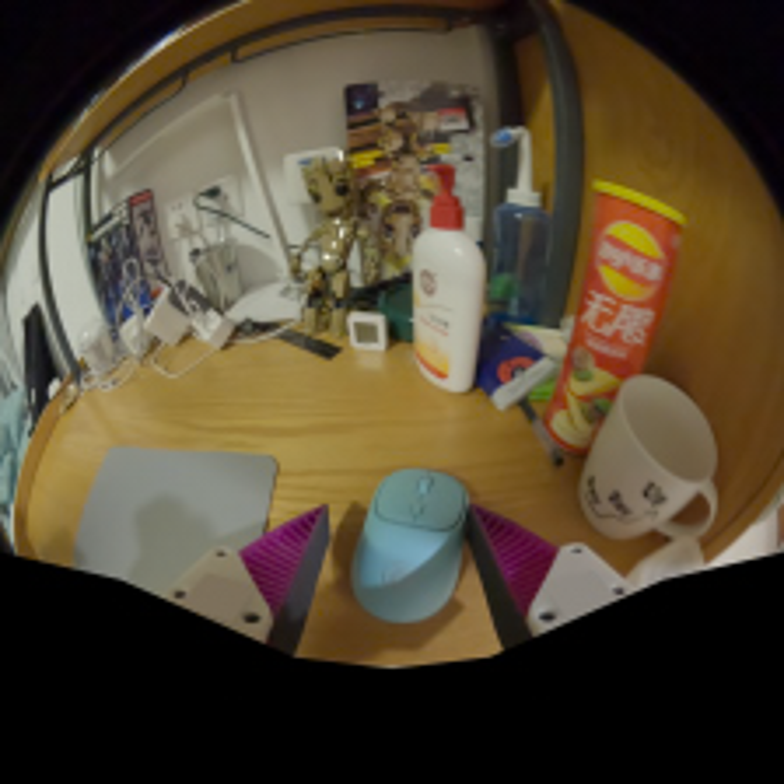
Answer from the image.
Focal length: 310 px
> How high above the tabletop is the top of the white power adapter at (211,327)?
43 millimeters
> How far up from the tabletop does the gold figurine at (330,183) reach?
214 millimeters
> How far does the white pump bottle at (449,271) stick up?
168 millimeters
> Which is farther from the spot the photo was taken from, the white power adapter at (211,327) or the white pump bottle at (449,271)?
the white power adapter
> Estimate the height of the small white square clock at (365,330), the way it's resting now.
42 millimeters
